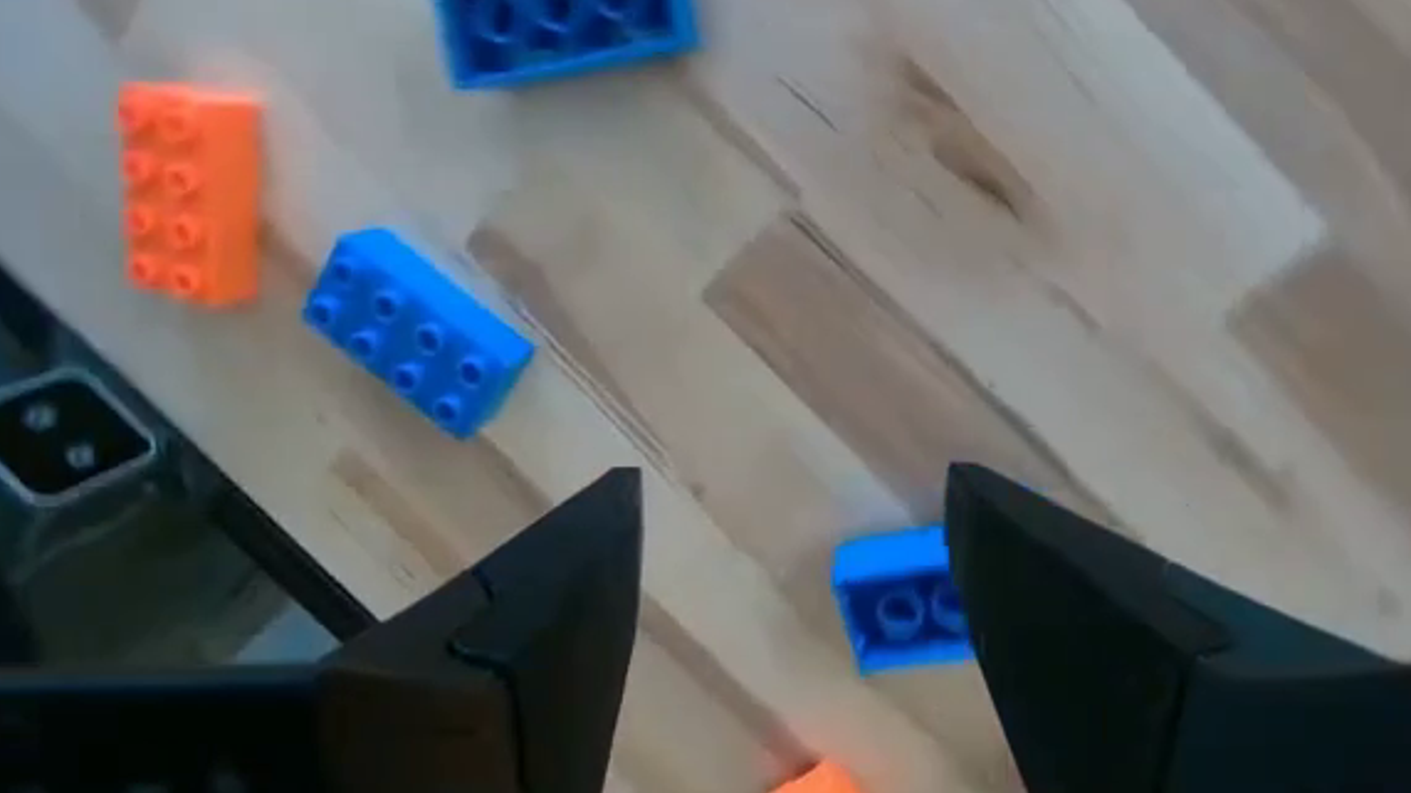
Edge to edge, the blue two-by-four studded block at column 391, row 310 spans 3.6cm.
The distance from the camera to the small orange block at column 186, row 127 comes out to 23.4cm.
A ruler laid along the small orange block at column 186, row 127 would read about 6.5cm.
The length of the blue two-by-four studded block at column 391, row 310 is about 6.5cm.
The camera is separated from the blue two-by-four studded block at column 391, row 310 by 23.9cm.
